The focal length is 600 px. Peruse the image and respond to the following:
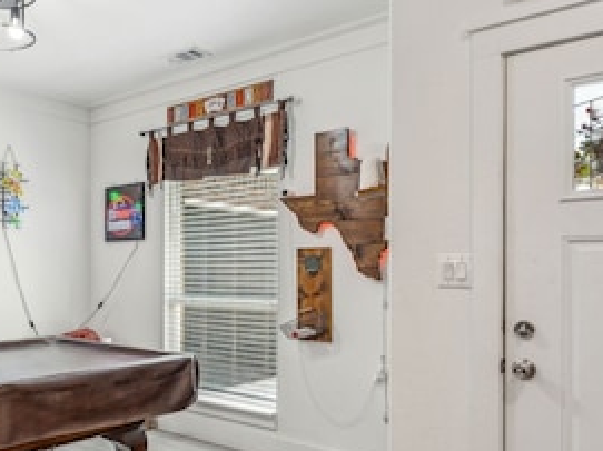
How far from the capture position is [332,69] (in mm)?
3908

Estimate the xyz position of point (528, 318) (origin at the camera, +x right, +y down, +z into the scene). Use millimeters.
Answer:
(744, 340, 2322)

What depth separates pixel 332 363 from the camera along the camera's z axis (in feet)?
12.3

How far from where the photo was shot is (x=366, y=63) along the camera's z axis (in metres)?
3.80

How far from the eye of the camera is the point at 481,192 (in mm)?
2406

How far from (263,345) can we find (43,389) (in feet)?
7.29

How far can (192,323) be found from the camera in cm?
448

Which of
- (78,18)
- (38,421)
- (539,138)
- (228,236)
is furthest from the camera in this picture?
(228,236)

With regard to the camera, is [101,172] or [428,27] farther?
[101,172]

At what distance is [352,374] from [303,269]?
2.29 ft

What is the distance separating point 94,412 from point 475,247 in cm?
157

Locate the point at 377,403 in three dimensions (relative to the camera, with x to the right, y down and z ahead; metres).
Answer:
(0.40, 1.03, 3.57)

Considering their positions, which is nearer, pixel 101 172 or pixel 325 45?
pixel 325 45

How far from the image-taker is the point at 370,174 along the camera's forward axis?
3.68 m

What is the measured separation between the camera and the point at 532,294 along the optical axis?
7.62 ft

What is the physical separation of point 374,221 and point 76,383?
1.98 metres

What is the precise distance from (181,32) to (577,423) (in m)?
2.88

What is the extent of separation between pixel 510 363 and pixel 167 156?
9.67ft

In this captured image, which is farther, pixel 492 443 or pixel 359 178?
pixel 359 178

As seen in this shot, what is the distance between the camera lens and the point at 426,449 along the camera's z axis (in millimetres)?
2411

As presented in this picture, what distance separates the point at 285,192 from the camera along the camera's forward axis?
13.1 ft

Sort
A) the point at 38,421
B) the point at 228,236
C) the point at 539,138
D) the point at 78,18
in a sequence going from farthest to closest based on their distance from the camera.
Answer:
the point at 228,236 → the point at 78,18 → the point at 539,138 → the point at 38,421

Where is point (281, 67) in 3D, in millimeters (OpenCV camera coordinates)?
(-174, -995, 4085)
